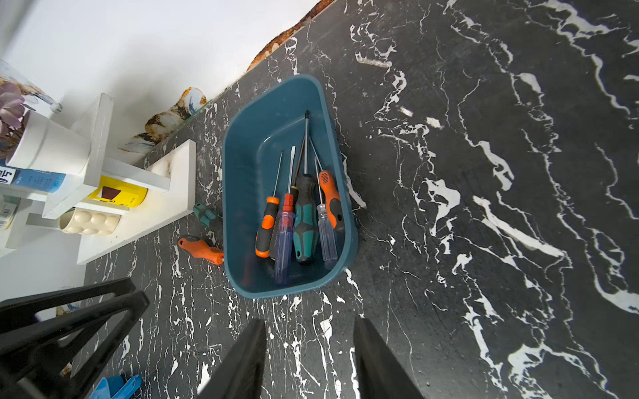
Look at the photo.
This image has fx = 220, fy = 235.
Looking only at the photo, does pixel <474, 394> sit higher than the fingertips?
no
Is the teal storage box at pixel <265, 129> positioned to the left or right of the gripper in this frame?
left
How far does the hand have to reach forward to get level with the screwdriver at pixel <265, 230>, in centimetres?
19.4 cm
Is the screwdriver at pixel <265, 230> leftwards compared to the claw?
yes
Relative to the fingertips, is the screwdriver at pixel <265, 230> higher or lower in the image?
higher
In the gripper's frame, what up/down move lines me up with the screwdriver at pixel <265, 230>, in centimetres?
8.1 cm down
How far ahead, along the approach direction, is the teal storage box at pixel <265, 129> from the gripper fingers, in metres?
0.302 m
